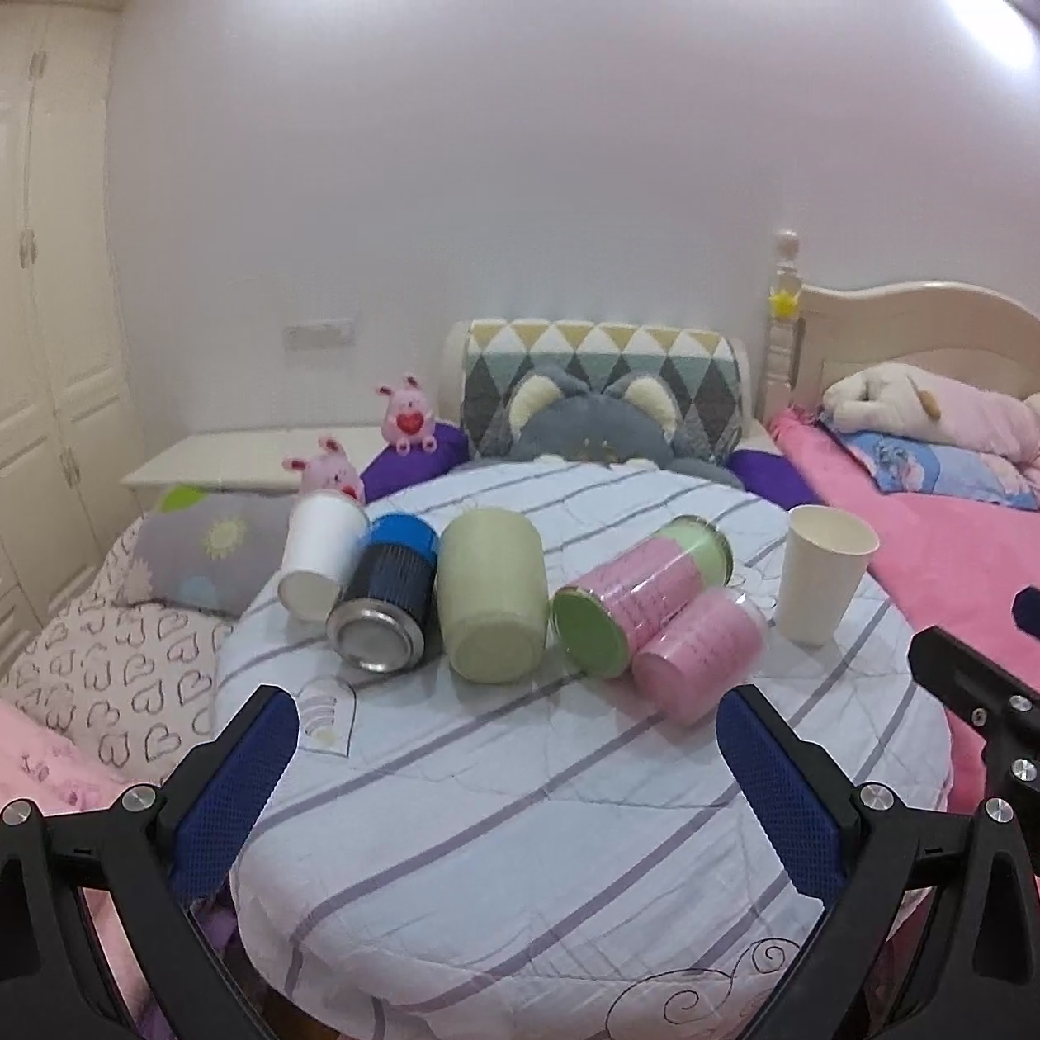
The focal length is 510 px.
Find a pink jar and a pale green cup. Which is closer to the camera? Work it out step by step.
Pink jar: pixel (697, 655), depth ≈ 25.8 cm
Pale green cup: pixel (493, 603), depth ≈ 29.1 cm
Compare the depths: 25.8 < 29.1
Closer: pink jar
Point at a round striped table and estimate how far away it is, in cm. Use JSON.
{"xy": [515, 824], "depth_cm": 22.7}
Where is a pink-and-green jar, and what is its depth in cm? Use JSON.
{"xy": [639, 595], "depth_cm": 29.7}
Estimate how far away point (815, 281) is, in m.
1.01
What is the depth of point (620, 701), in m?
0.30
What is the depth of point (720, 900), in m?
0.18
